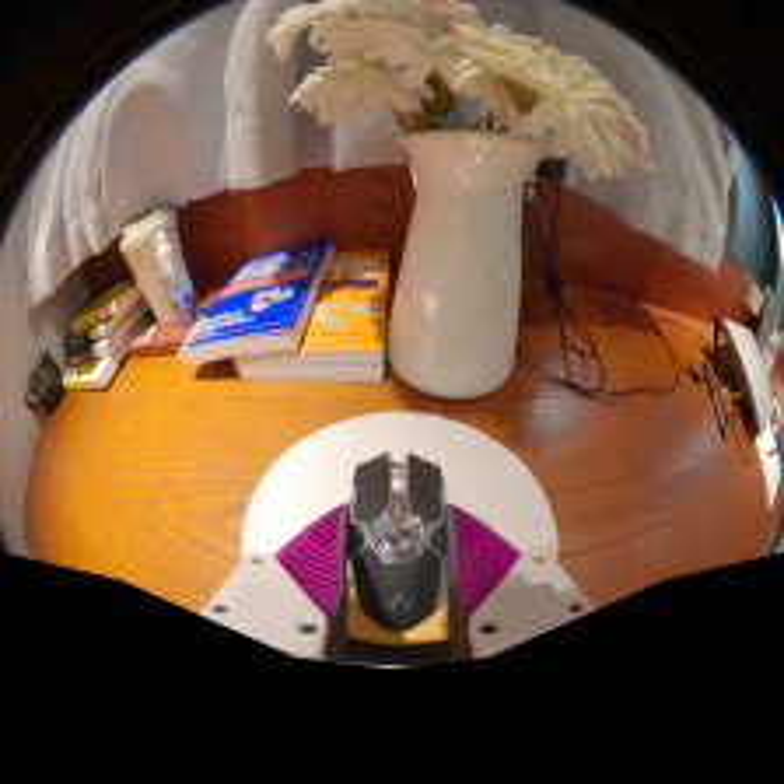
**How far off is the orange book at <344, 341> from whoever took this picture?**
27.7 cm

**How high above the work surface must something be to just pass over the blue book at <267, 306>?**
6.3 cm

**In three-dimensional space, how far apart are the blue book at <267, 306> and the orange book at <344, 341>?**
9.2 cm

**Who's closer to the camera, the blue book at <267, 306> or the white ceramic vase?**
The white ceramic vase

